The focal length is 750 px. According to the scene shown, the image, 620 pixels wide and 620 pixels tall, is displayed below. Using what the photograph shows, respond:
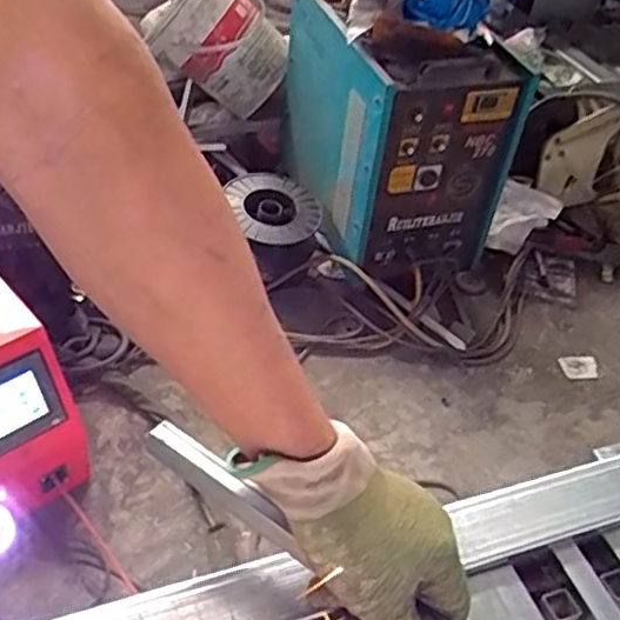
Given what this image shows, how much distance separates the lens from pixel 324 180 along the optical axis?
189.4cm

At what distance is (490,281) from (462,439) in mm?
567

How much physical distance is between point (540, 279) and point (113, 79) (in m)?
1.961

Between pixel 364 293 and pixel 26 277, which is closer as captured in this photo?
pixel 26 277

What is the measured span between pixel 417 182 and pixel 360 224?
0.160 meters

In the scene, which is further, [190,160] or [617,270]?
[617,270]

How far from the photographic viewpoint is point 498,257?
6.985 ft

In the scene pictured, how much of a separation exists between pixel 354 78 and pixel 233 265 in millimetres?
1300

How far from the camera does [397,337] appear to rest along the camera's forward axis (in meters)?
1.848

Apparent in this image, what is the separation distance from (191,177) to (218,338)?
8.6cm

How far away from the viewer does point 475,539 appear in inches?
21.57

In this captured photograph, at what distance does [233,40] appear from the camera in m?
1.957

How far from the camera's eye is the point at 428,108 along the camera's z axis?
5.198 ft

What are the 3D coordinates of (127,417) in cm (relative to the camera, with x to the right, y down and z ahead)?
(-39.5, 23.2, 159.5)

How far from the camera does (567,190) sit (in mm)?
2285

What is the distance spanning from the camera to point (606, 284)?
2.261m

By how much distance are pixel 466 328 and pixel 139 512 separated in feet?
3.094

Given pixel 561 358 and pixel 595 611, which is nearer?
pixel 595 611

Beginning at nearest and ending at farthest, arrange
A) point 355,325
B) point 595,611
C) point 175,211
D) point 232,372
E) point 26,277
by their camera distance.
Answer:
point 175,211 → point 232,372 → point 595,611 → point 26,277 → point 355,325

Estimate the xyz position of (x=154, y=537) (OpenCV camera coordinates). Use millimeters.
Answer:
(-302, 442, 1429)

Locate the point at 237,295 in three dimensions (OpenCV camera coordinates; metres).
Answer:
(-0.039, -0.008, 0.398)

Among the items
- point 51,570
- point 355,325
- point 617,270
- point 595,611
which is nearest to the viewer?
point 595,611

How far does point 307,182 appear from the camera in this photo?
1978mm
